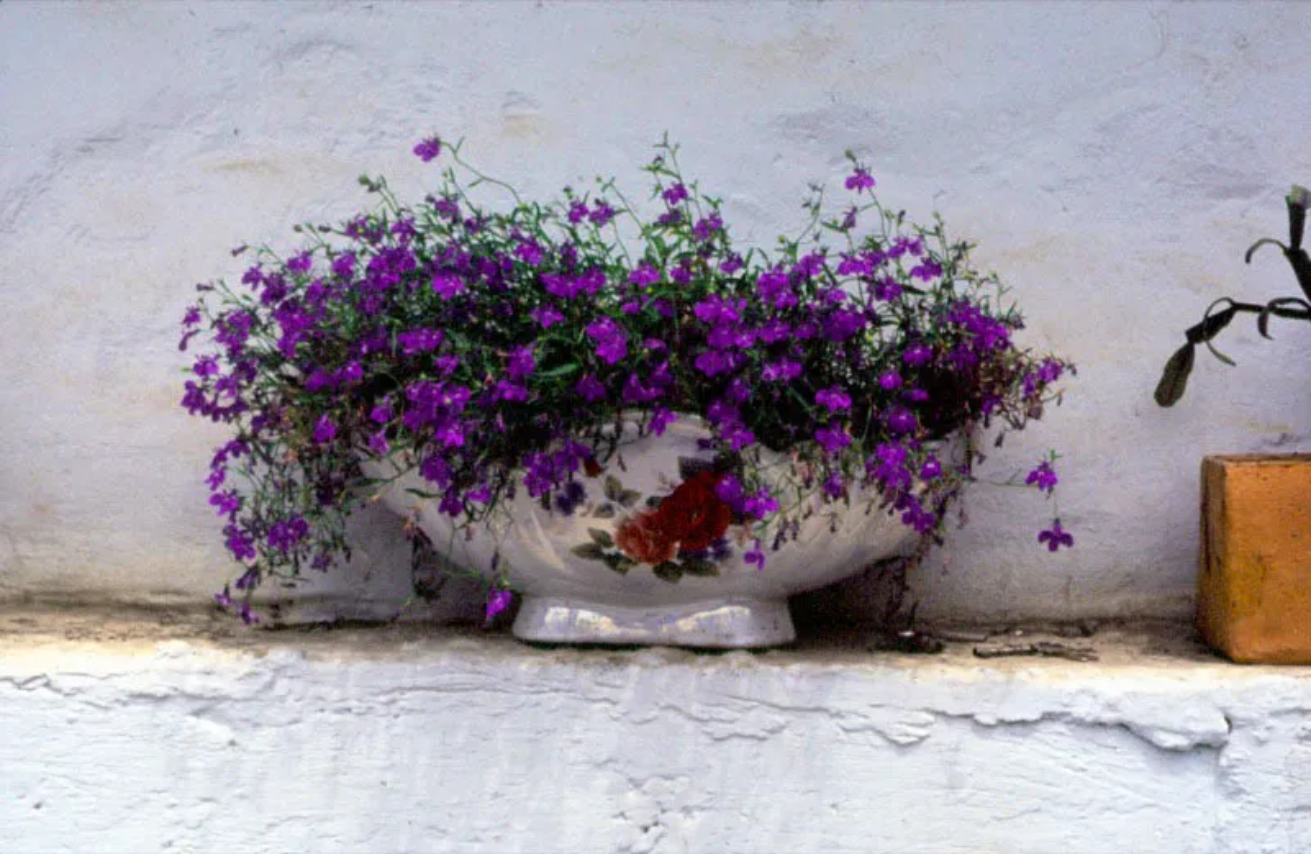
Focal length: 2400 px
<question>Before I go further, how long is the flowering plant near column 600, row 354 (mm)? Roughly is fine.</question>
<answer>Around 371 mm.</answer>
<question>Please, the length of the dried twig near column 1038, row 651 (mm)? Roughly is fine.</question>
<answer>Around 55 mm.</answer>
<question>I'd like the real length of the planter pedestal base near column 656, row 622, please. Answer in mm. Roughly is fine.</question>
<answer>Around 123 mm.</answer>
